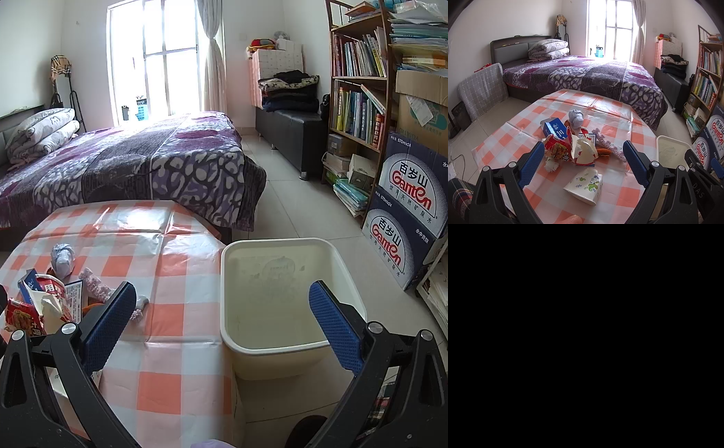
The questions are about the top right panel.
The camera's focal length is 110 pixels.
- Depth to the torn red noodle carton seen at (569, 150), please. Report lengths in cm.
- ~24.4 centimetres
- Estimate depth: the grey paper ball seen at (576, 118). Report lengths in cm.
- ~38.3 centimetres
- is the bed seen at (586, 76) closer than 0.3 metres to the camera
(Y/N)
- N
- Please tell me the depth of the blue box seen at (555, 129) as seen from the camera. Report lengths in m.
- ~0.340 metres
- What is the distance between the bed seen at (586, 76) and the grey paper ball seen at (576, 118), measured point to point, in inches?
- ~15.8 inches
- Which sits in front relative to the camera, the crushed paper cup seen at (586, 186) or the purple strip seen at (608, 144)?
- the crushed paper cup
